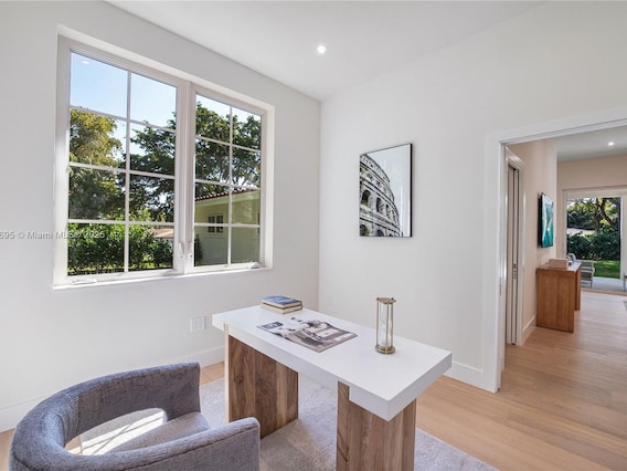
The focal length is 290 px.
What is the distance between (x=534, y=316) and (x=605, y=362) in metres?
1.21

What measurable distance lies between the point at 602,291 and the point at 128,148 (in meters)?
8.75

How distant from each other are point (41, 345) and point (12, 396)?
1.04 feet

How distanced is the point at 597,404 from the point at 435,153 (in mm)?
2282

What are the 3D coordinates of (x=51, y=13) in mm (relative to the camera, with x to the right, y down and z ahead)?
(-1731, -1462, 1962)

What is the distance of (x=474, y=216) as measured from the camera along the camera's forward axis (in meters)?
2.43

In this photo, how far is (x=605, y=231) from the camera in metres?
6.80

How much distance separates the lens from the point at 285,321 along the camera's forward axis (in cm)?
175

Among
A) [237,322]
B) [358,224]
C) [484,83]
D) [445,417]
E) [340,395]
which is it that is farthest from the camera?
[358,224]

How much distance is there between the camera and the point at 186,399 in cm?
132

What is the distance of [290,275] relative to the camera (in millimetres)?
3431

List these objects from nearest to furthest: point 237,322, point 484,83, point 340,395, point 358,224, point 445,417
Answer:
point 340,395 < point 237,322 < point 445,417 < point 484,83 < point 358,224

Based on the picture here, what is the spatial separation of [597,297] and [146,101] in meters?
8.03

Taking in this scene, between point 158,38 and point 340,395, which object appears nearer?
point 340,395

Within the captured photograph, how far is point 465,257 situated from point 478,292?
1.00ft

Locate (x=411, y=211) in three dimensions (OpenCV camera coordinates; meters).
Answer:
(0.94, -0.23, 2.82)

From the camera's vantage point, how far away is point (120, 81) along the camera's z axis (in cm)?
238

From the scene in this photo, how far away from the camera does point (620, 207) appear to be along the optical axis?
6.50m

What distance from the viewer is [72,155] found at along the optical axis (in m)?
2.16

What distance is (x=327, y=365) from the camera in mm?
1188

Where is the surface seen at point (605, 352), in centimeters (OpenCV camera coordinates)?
(310, 124, 308)

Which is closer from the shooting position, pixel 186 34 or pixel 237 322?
pixel 237 322

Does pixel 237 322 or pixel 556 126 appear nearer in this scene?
pixel 237 322
